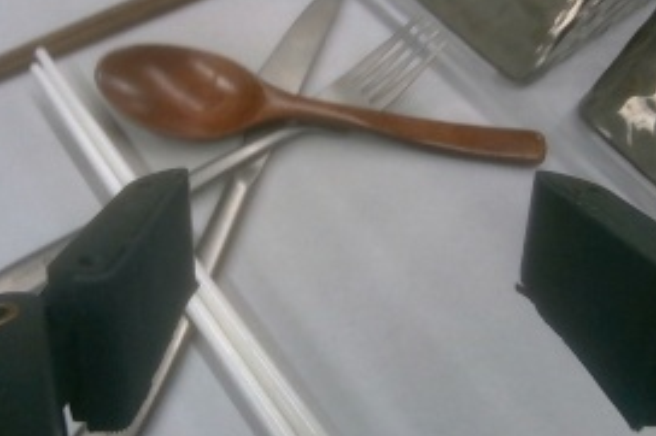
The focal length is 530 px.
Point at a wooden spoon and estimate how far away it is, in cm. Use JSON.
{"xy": [182, 90], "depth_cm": 20.8}
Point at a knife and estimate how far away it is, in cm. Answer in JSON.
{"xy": [290, 59], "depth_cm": 23.7}
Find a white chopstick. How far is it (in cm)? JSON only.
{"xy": [295, 429], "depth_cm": 16.5}
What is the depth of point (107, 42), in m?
0.238
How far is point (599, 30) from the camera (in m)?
0.246
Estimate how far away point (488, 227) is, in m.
0.204
